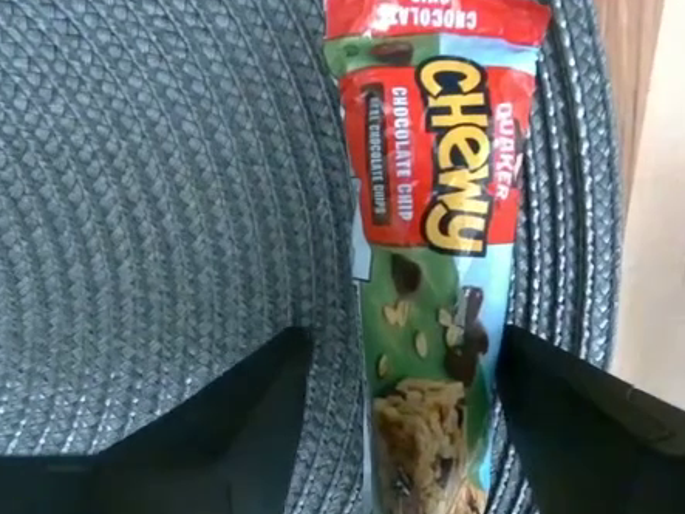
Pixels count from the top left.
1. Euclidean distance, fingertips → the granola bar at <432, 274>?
Approximately 3.0 centimetres.
